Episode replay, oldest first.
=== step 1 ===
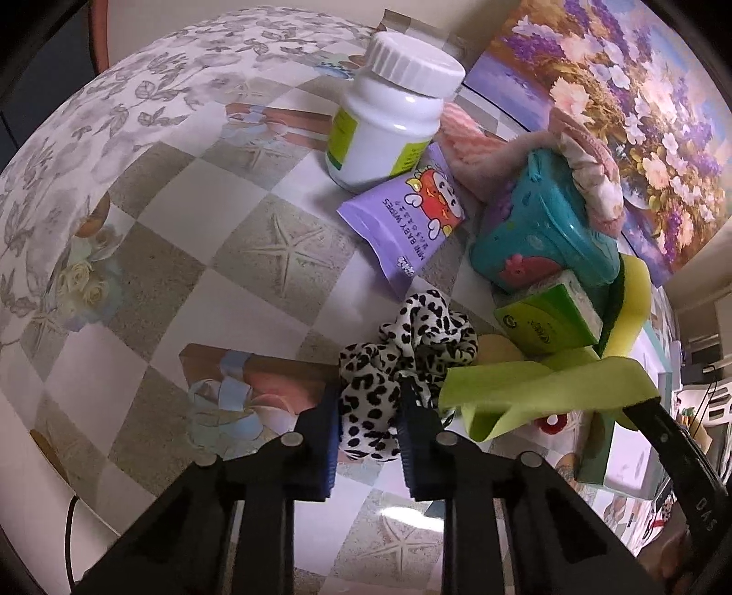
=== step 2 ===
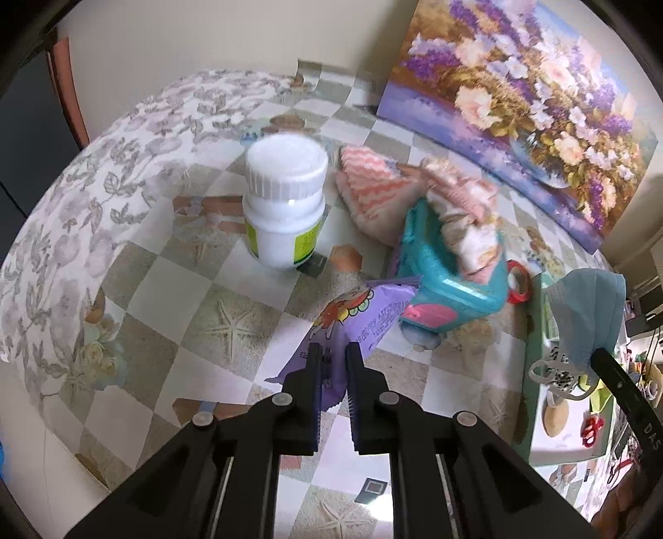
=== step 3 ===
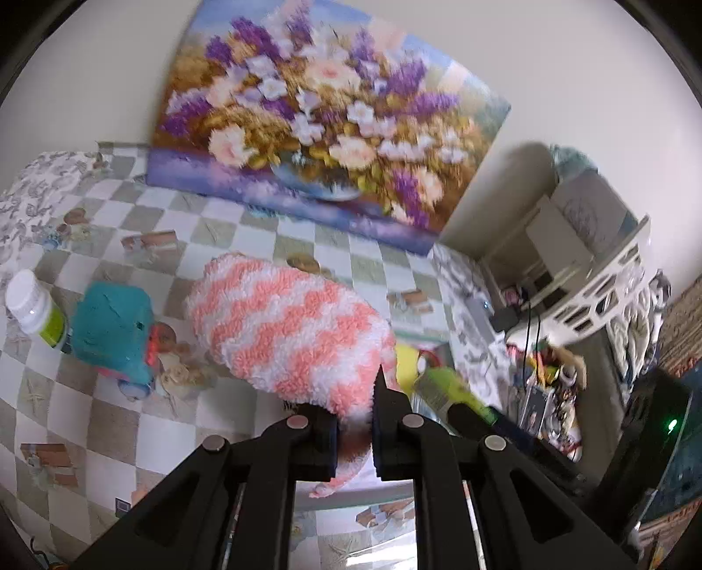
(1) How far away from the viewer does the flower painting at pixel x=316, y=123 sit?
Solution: Roughly 361 millimetres
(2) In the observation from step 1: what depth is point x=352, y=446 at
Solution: Roughly 106 millimetres
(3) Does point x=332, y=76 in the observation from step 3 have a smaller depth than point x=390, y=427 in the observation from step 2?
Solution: No
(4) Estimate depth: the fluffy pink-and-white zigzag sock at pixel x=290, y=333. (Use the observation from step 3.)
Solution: Roughly 90 millimetres
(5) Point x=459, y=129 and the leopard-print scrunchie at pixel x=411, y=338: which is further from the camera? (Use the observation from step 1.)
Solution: Point x=459, y=129
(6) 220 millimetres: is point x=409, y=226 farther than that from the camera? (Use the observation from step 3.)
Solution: Yes
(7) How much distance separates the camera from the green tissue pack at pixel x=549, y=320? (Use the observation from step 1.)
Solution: Roughly 144 millimetres
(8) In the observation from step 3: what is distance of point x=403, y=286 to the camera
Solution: Roughly 487 millimetres
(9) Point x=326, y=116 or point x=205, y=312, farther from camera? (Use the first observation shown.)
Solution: Point x=326, y=116
